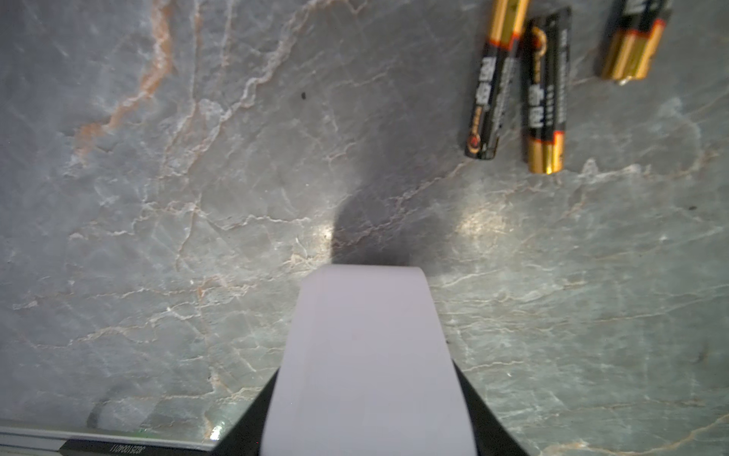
- gap fingertips the black-and-gold battery @ (510, 22) (inches): 4.4
